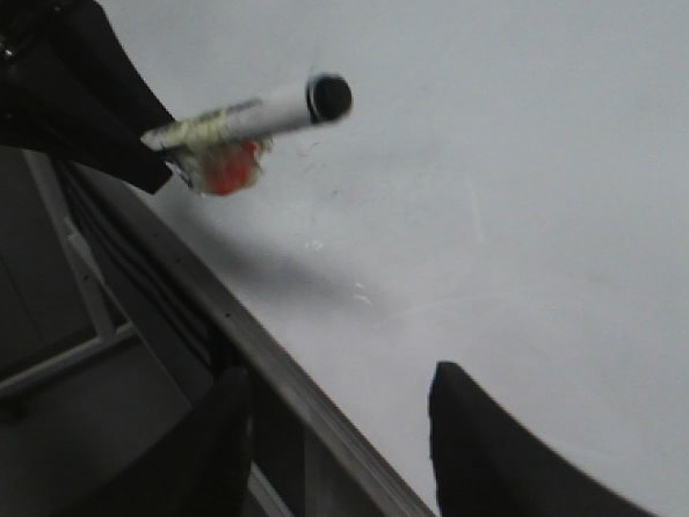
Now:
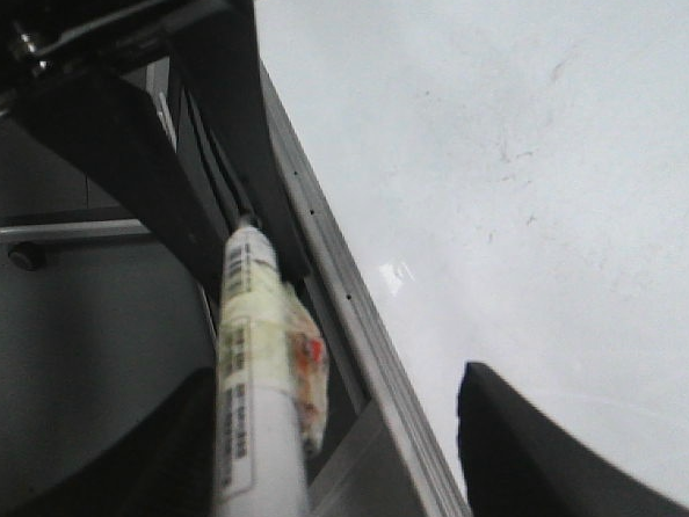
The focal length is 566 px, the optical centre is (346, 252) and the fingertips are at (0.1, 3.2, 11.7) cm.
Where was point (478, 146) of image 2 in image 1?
[280, 154]
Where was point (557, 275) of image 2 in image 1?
[367, 227]
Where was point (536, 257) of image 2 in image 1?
[348, 220]
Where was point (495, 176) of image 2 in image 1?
[299, 172]
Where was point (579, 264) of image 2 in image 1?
[378, 212]
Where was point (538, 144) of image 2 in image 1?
[319, 135]
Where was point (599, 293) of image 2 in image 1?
[397, 227]
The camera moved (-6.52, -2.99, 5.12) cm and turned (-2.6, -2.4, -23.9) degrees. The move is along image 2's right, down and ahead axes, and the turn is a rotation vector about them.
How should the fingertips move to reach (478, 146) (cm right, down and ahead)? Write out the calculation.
Same point in image 1: (280, 154)
Lens distortion: small
With the camera's turn undone = (280, 154) rotated by (2.6, 2.4, 23.9) degrees = (354, 115)
Disparity in x = 354 - 478 = -124 px
Pixels from centre = 354 - 346 = 8 px
Depth = (focal length * move right - pixels from centre * move ahead) / disparity = (566 * (-6.52) - 8 * 5.12) / (-124) = (-3690.32 - 40.96) / (-124) = -3731.28 / (-124) = 30.1 cm
Right of the camera = (x - centre x) * depth / focal length = (478 - 346) * 30.1 / 566 = 7.0 cm
Down from the camera = (y - centre y) * depth / focal length = (146 - 252) * 30.1 / 566 = -5.6 cm
From the fingertips = (right, down, depth) - fingertips = (7.0, -5.6, 30.1) - (0.1, 3.2, 11.7) = (6.9, -8.8, 18.4) cm
Between the fingers? no
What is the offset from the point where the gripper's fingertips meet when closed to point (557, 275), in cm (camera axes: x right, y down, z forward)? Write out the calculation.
Same point in image 1: (367, 227)
Lens distortion: small
With the camera's turn undone = (367, 227) rotated by (2.6, 2.4, 23.9) degrees = (404, 217)
Disparity in x = 404 - 557 = -153 px
Pixels from centre = 404 - 346 = 58 px
Depth = (focal length * move right - pixels from centre * move ahead) / disparity = (566 * (-6.52) - 58 * 5.12) / (-153) = (-3690.32 - 296.96) / (-153) = -3987.28 / (-153) = 26.1 cm
Right of the camera = (x - centre x) * depth / focal length = (557 - 346) * 26.1 / 566 = 9.7 cm
Down from the camera = (y - centre y) * depth / focal length = (275 - 252) * 26.1 / 566 = 1.1 cm
From the fingertips = (right, down, depth) - fingertips = (9.7, 1.1, 26.1) - (0.1, 3.2, 11.7) = (9.6, -2.1, 14.4) cm
Between the fingers? no
